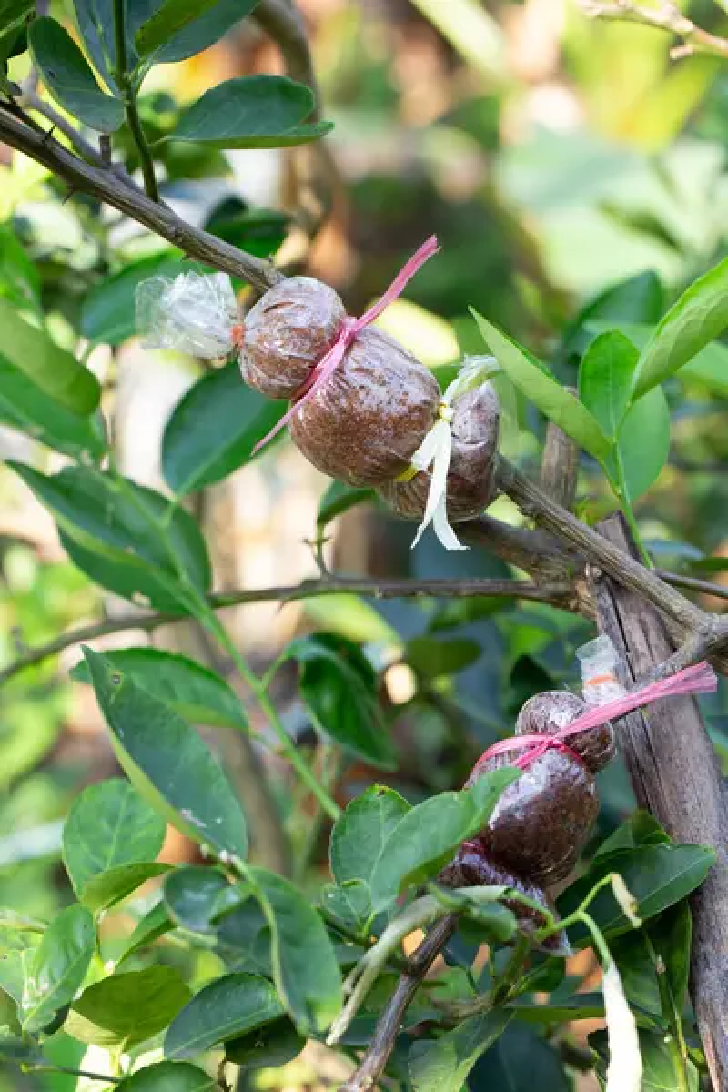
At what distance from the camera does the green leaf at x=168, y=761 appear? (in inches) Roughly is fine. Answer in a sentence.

In this image, the depth of the green leaf at x=168, y=761 is roughly 23 in.

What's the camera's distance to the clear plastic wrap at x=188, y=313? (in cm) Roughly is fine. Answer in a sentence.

The z-distance from the camera to the clear plastic wrap at x=188, y=313 is 61 cm.

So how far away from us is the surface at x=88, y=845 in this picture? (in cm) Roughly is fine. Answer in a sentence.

Along the camera's viewing axis, the surface at x=88, y=845 is 63 cm out.

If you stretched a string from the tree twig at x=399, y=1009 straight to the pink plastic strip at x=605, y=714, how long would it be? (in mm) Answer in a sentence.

The segment joining the tree twig at x=399, y=1009 and the pink plastic strip at x=605, y=714 has a length of 112 mm.

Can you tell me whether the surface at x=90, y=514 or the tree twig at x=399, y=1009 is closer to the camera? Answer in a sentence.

Comparing the surface at x=90, y=514 and the tree twig at x=399, y=1009, the smaller distance from the camera belongs to the tree twig at x=399, y=1009.

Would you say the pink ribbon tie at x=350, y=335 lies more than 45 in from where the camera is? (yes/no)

No.

